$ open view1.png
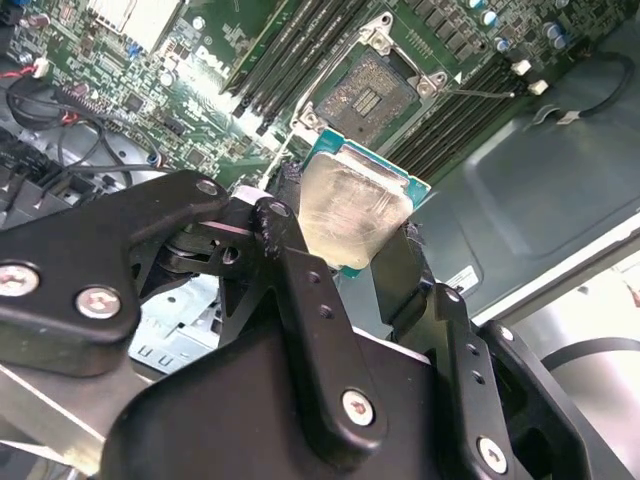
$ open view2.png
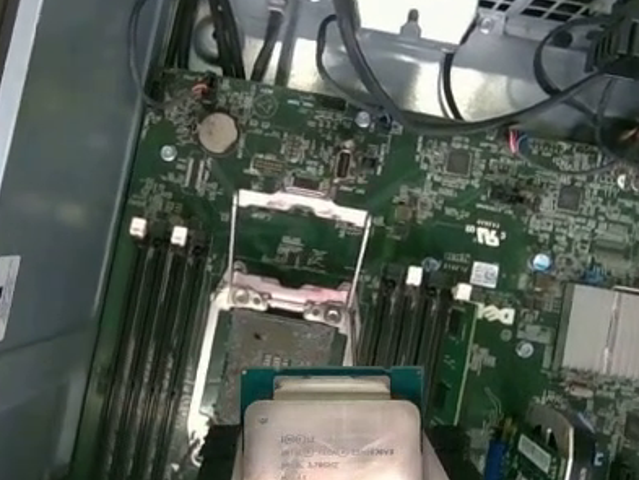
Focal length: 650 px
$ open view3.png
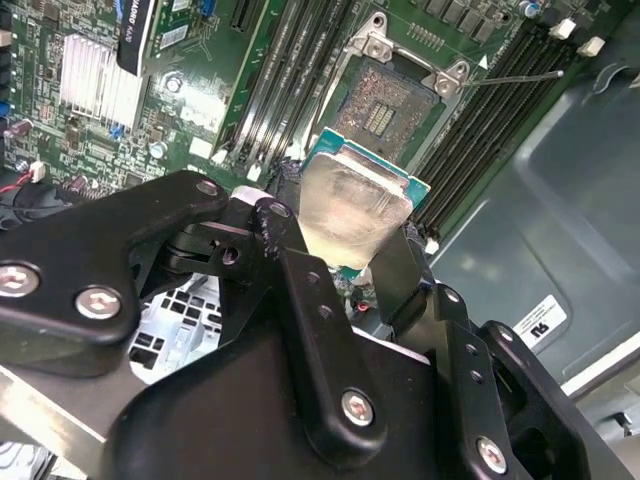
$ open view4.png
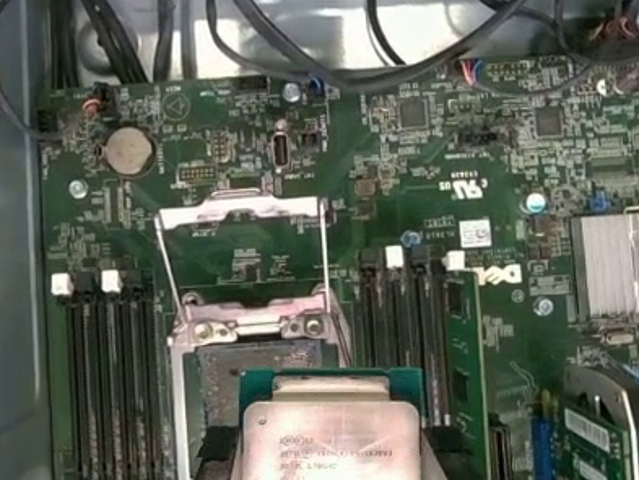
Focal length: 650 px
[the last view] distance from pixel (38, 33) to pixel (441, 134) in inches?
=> 7.2 inches
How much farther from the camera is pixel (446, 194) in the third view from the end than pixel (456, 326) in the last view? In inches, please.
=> 2.7 inches
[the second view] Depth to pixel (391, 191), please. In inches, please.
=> 12.9 inches
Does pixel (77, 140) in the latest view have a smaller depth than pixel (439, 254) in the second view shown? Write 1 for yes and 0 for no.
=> 1
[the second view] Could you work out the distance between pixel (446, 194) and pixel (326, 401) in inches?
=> 7.5 inches
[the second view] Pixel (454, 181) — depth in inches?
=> 12.9 inches
